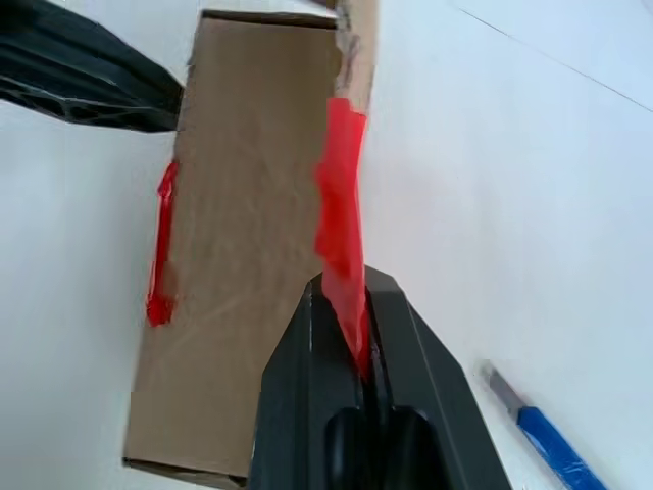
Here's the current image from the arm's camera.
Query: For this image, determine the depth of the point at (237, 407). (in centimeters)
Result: 10.6
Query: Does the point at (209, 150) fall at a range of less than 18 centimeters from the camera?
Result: yep
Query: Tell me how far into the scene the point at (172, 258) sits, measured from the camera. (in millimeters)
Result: 120
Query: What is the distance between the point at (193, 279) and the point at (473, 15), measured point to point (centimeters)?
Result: 24.7
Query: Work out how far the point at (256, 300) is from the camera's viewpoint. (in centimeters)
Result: 11.5
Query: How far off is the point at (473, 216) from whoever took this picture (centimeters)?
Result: 22.6
